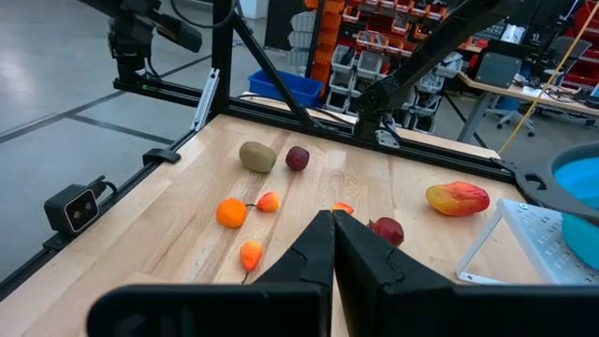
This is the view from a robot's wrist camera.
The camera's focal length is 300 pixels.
right or left: where does the brown-green oval fruit near (256,154) have to go to get to the red fruit near (386,227)?
A: left
B: right
B: right

Can you tell me if the brown-green oval fruit near (256,154) is too wide for a gripper that opens to 3 centimeters?
A: No
B: Yes
B: Yes

in the photo, does the brown-green oval fruit near (256,154) have to go down or up to get to the red fruit near (386,227)?
A: up
B: down
B: down

